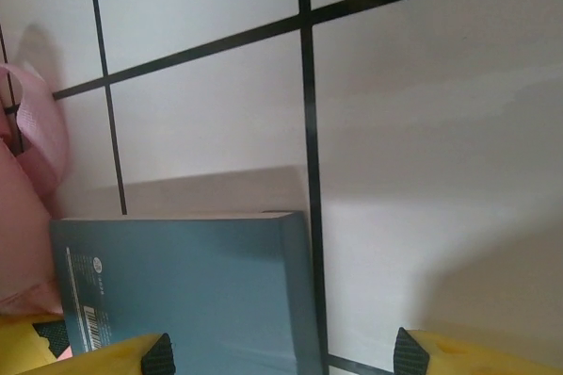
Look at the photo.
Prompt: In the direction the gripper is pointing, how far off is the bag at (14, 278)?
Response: 86 mm

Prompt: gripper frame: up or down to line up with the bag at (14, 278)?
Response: down

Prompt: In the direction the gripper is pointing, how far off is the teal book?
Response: 29 mm

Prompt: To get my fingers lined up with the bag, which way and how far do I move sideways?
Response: 136 mm to the left

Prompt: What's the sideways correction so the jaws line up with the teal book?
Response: 19 mm to the left

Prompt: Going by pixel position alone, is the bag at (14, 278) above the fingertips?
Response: yes

